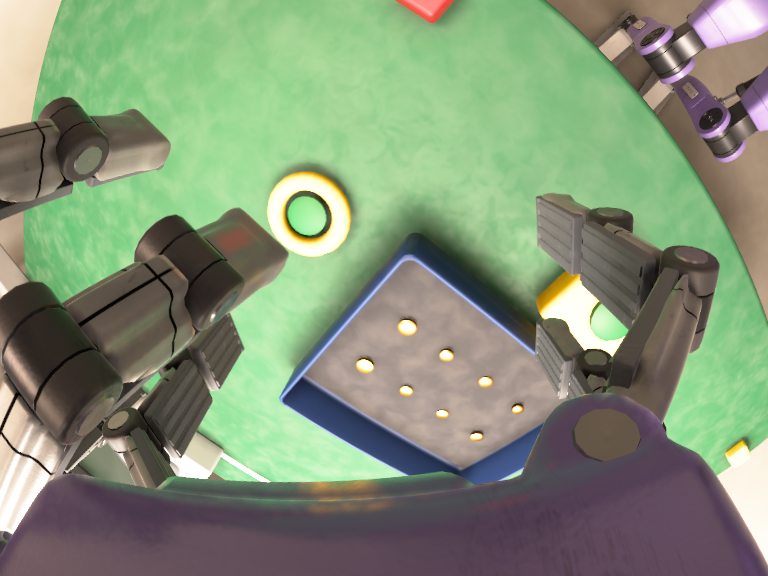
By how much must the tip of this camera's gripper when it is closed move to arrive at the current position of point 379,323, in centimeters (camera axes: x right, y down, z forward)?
(-0.5, 4.2, 37.5)

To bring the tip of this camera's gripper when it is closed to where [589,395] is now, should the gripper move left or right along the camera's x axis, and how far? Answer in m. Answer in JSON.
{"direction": "right", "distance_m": 0.025}

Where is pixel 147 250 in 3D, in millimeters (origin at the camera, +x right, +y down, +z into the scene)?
(-47, -7, 62)

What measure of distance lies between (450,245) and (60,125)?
429 millimetres

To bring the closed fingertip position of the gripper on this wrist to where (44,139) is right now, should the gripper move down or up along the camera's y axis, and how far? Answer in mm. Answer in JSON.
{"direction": "up", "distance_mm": 43}

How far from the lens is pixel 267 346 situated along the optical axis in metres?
0.599

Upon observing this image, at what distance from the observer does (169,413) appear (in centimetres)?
9.8

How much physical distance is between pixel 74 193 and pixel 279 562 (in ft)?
2.635

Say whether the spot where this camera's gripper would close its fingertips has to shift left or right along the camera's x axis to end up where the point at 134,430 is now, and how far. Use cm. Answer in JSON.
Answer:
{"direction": "left", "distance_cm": 7.1}

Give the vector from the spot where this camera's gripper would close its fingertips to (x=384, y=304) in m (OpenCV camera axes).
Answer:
(0.002, 0.014, 0.357)

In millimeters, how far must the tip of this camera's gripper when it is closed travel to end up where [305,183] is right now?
320

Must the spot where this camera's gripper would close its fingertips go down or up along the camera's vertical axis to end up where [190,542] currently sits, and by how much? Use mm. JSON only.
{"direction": "down", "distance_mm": 16}

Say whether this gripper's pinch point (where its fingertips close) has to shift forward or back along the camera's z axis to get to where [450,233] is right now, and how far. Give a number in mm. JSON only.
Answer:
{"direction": "forward", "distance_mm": 300}

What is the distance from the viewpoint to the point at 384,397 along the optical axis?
23.41 inches

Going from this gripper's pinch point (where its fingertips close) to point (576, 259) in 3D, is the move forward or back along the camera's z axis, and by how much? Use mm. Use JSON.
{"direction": "back", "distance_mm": 43}

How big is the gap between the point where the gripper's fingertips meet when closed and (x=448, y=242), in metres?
0.324

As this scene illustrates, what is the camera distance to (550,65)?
325 millimetres

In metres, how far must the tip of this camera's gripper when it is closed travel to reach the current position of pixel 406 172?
0.310

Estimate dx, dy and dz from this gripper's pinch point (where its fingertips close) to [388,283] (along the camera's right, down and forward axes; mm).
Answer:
(7, -14, 340)

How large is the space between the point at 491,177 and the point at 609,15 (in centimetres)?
94.7
